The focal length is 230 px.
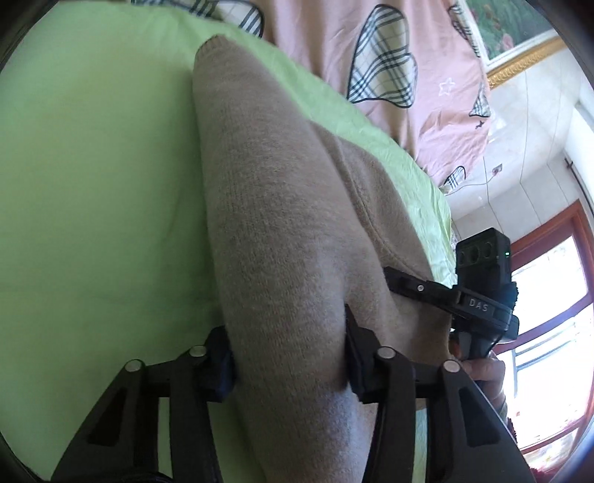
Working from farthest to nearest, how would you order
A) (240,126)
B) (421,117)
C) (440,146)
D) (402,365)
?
(440,146) → (421,117) → (240,126) → (402,365)

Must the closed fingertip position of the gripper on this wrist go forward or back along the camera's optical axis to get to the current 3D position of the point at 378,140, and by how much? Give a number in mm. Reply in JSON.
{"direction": "forward", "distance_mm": 252}

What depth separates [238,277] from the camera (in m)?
0.085

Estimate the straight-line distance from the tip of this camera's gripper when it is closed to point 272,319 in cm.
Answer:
5.4

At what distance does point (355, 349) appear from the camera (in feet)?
0.261

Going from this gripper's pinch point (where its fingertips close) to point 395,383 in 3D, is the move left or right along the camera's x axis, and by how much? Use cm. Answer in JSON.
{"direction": "right", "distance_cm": 3.3}

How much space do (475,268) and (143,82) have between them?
357 millimetres

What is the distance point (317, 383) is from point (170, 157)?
136 millimetres

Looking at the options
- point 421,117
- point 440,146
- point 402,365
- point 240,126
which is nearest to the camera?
point 402,365

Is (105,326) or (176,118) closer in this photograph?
(105,326)

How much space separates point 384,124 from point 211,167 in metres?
0.440

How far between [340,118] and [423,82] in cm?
22.4

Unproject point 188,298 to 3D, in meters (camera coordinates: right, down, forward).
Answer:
(-0.052, 0.024, 0.104)

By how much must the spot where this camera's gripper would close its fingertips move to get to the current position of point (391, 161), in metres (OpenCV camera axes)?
(0.204, -0.217, 0.284)

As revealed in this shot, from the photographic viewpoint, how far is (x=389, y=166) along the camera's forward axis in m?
0.400

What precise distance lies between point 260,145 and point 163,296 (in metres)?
0.084

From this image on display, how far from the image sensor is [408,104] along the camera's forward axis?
1.084 feet

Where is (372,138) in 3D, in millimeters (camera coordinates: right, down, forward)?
(146, -206, 368)

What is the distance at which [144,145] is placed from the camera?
10.1 centimetres

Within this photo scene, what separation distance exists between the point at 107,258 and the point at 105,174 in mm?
44

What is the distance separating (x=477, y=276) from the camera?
0.629ft

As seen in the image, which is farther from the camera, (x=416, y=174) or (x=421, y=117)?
(x=416, y=174)

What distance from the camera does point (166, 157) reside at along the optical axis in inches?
4.36

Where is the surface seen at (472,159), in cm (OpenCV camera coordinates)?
(62.6, -31.3, 56.5)

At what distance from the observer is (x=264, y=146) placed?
99mm

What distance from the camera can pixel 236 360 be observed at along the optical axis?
0.264 feet

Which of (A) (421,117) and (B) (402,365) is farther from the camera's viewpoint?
(A) (421,117)
